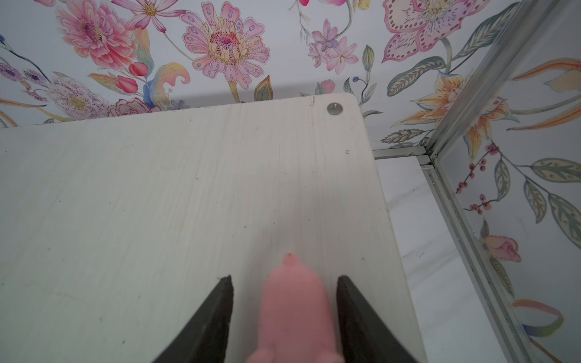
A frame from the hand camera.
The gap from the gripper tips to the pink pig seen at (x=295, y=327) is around 0.022 meters.
